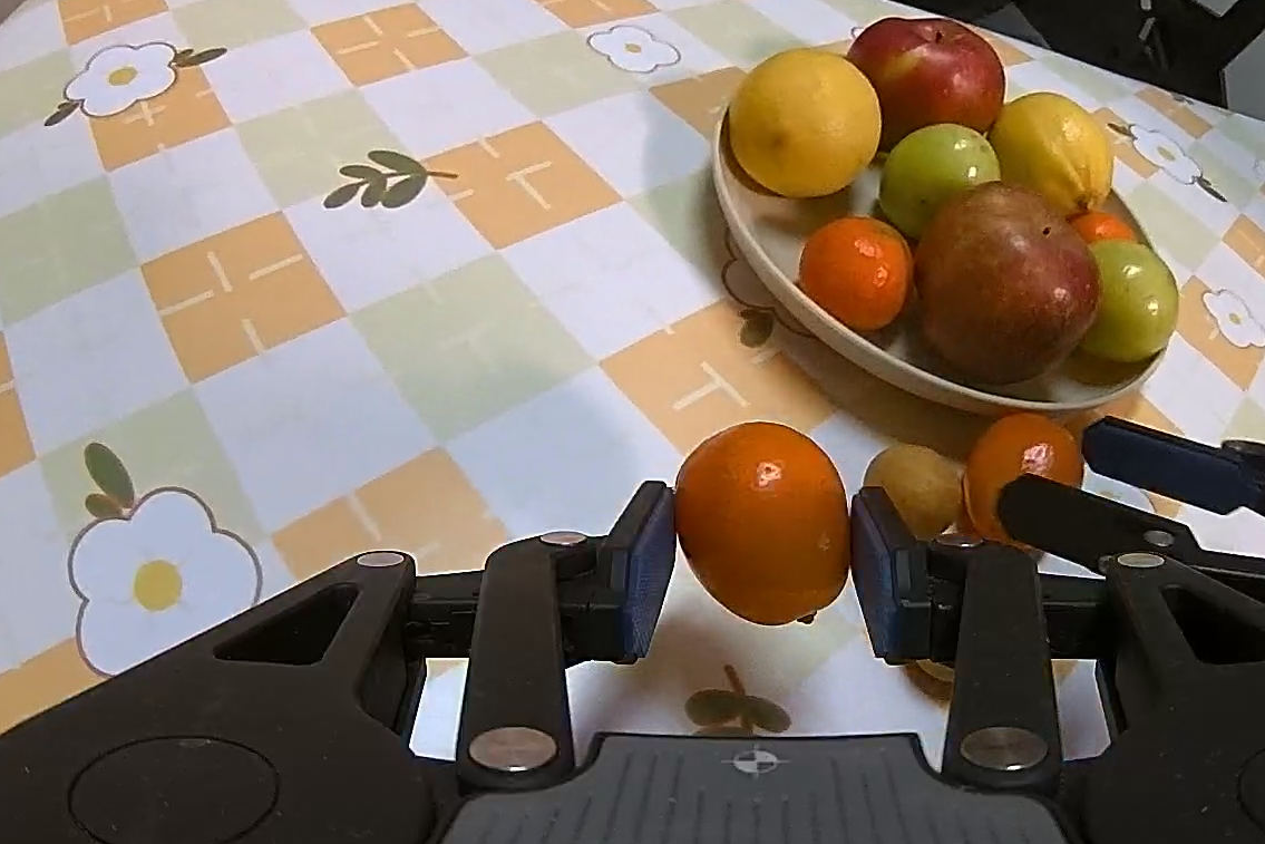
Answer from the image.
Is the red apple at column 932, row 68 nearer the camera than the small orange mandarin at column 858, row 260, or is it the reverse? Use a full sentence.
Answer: Between the red apple at column 932, row 68 and the small orange mandarin at column 858, row 260, the one closer to the camera is the small orange mandarin.
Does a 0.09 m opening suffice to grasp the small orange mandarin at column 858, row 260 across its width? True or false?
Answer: True.
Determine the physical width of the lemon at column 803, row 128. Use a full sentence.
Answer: To fit around the lemon at column 803, row 128, the fingers should spread 0.055 m.
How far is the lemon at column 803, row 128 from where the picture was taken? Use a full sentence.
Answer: As far as I can tell, the lemon at column 803, row 128 is 0.289 m from the camera.
